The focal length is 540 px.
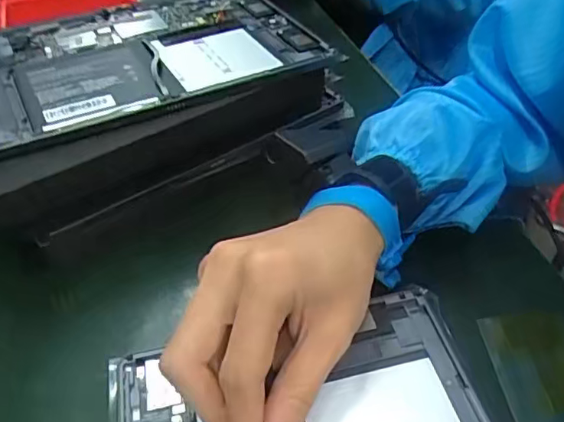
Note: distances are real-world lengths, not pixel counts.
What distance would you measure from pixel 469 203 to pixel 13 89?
0.32m

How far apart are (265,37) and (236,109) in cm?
9.5

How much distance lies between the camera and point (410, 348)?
27.7 centimetres

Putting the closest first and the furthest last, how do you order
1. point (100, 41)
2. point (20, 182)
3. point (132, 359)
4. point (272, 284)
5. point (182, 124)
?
point (272, 284)
point (132, 359)
point (20, 182)
point (182, 124)
point (100, 41)

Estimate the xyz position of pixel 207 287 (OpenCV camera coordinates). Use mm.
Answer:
(-31, 33, 231)

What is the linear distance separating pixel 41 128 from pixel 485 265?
0.30 meters

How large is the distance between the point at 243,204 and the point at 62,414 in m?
0.18

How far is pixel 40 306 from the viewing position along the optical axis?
34.0 cm

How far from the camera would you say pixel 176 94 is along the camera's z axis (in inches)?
14.42

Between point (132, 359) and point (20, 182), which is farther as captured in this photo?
point (20, 182)

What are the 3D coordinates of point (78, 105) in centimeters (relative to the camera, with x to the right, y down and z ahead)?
(-13.3, -6.9, 36.3)

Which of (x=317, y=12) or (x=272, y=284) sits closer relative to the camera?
(x=272, y=284)

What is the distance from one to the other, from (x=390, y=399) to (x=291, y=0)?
0.68m

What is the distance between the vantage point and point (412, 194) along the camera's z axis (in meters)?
0.32

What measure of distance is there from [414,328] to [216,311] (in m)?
0.12

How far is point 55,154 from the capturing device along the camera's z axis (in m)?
0.33

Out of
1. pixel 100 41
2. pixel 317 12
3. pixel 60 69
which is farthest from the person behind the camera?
pixel 317 12

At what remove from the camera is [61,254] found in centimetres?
35.7

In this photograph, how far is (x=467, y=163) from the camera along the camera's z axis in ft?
1.10

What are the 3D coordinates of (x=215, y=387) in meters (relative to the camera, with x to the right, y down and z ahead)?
(-0.028, 0.074, 0.226)

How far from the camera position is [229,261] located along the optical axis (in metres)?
0.23

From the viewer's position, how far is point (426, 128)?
33.9cm

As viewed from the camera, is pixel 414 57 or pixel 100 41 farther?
pixel 414 57
